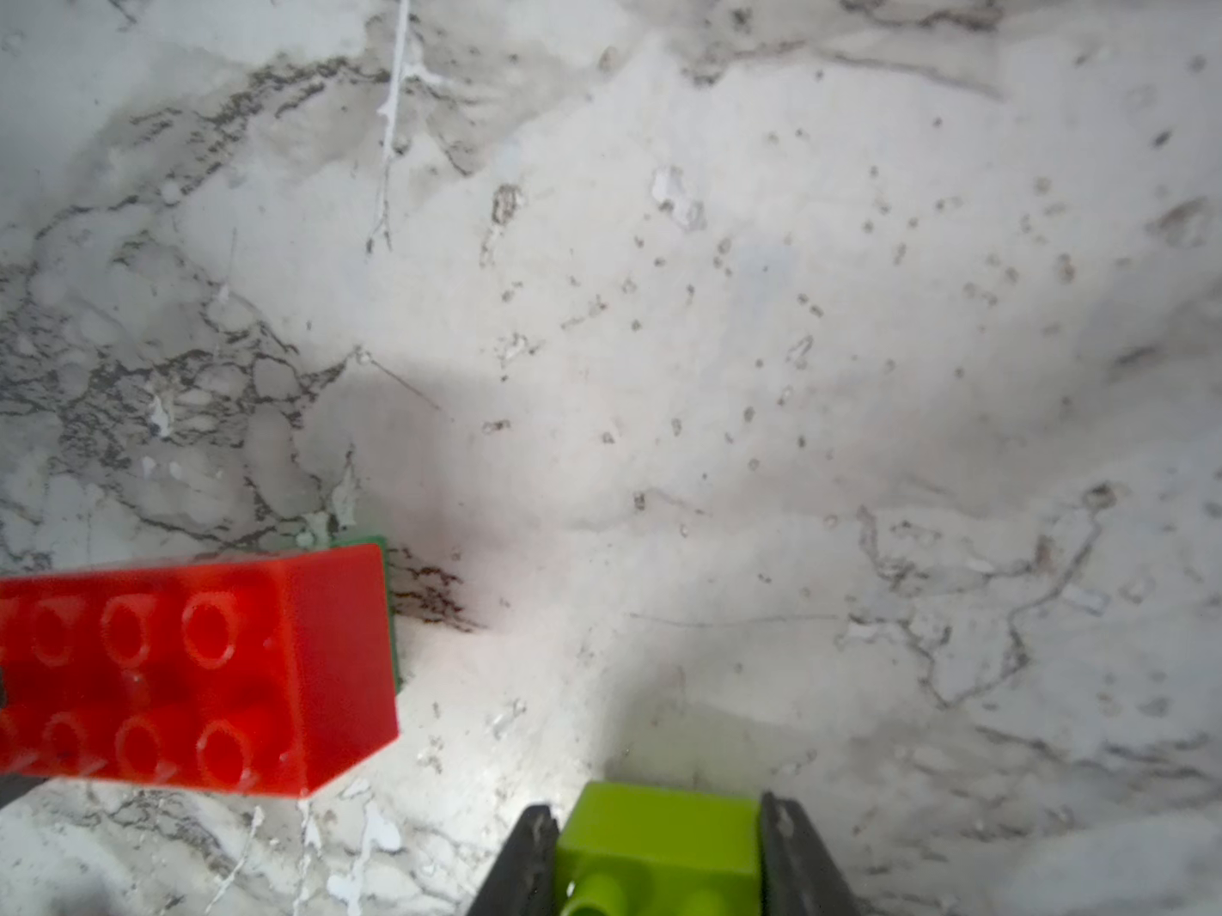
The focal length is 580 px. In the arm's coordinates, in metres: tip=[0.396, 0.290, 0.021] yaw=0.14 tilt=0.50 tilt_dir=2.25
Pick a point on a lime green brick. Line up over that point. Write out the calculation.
Lime green brick: at (655, 853)
Going straight down, the gripper lands at: (649, 842)
Gap right in the image ≈ 0.005 m
Gap up in the image ≈ 0.007 m
Image right, in the arm's axes = (cos(yaw), sin(yaw)) = (cos(0.14), sin(0.14)) = (0.990, 0.140)
Image up, in the arm's axes = (-sin(yaw), cos(yaw)) = (-0.140, 0.990)
Move = gap right · image right + gap up · image up = 0.005 · (0.990, 0.140) + 0.007 · (-0.140, 0.990) = (0.004, 0.008) m
Goal = tip + move = (0.396, 0.290) + (0.004, 0.008) = (0.400, 0.298) m
Distance to move = √(0.004² + 0.008²) = 0.009 m
Lined up already (within 0.02 m)? 0.009 < 0.02, so yes
